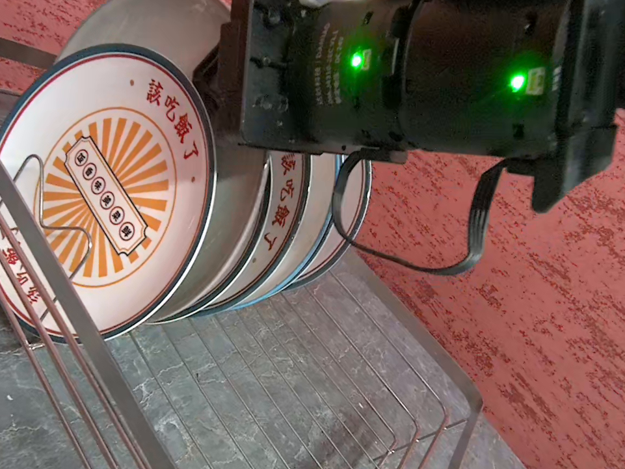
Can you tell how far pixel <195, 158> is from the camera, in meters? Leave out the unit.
0.256
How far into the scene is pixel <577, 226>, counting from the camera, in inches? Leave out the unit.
27.3
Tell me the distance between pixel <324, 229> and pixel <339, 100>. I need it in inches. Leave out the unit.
6.6
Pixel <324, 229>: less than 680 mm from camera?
yes
